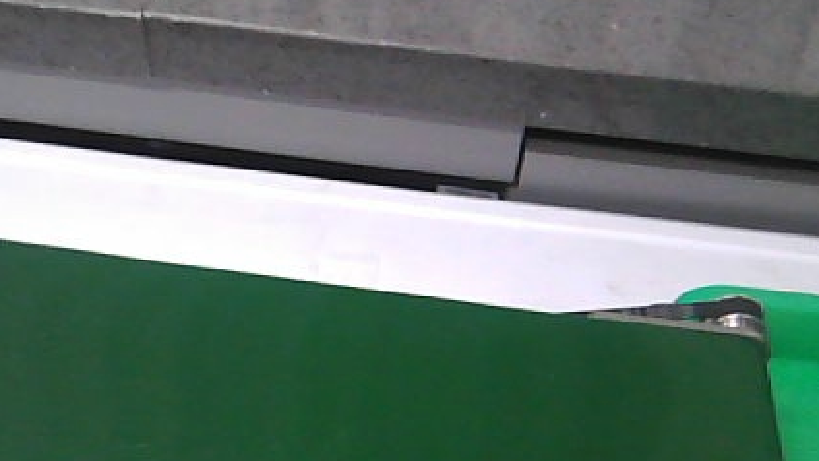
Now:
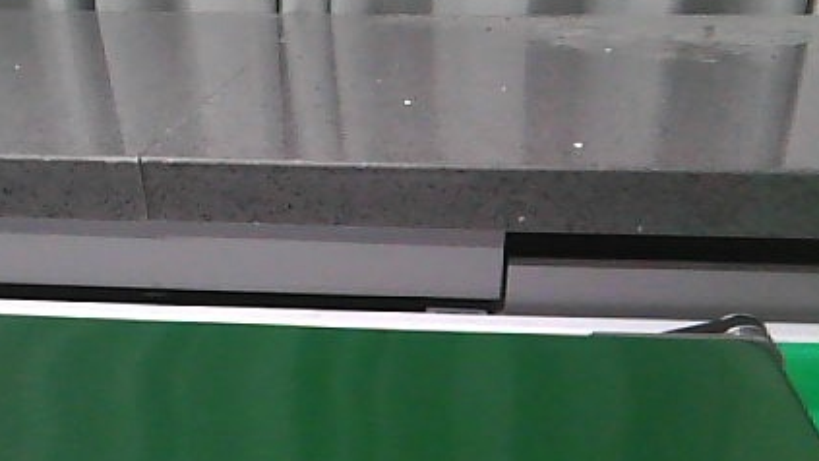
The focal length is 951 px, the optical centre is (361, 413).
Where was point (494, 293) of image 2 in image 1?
[509, 176]
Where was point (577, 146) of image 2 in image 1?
[612, 28]
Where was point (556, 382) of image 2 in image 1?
[549, 380]
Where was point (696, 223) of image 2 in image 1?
[722, 137]
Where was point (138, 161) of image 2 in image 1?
[141, 17]
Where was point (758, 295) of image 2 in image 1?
[774, 202]
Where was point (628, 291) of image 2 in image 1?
[643, 187]
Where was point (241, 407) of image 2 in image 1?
[248, 393]
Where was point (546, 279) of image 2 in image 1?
[563, 169]
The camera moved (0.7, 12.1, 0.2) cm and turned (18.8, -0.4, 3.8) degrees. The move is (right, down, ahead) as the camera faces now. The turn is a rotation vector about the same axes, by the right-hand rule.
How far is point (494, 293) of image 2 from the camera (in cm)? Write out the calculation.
Match in image 1: (509, 176)
Lens distortion: small
With the camera's turn undone = (509, 176) rotated by (-18.8, 0.4, -3.8) degrees = (506, 483)
Shift in y = 483 - 293 = 190 px
Pixels from centre = 483 - 413 = 70 px
Depth = (focal length * move down - pixels from centre * move ahead) / shift = (951 * 12.1 - 70 * 0.2) / 190 = (11507.1 - 14) / 190 = 11493.1 / 190 = 60.5 cm
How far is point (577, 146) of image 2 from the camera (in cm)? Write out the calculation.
Match in image 1: (612, 28)
Lens distortion: small
With the camera's turn undone = (612, 28) rotated by (-18.8, 0.4, -3.8) degrees = (586, 344)
Shift in y = 344 - 146 = 198 px
Pixels from centre = 344 - 413 = -69 px
Depth = (focal length * move down - pixels from centre * move ahead) / shift = (951 * 12.1 - (-69) * 0.2) / 198 = (11507.1 - (-13.8)) / 198 = 11520.9 / 198 = 58.2 cm
